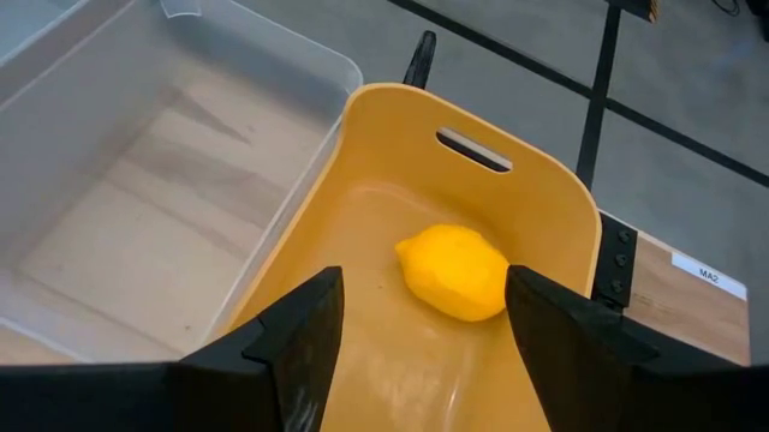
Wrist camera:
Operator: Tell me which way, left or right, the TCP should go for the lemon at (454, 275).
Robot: right
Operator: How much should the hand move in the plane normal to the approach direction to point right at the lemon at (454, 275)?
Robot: right: 2.3 centimeters, then down: 4.6 centimeters
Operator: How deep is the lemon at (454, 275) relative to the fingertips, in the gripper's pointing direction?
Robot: ~8.8 centimeters
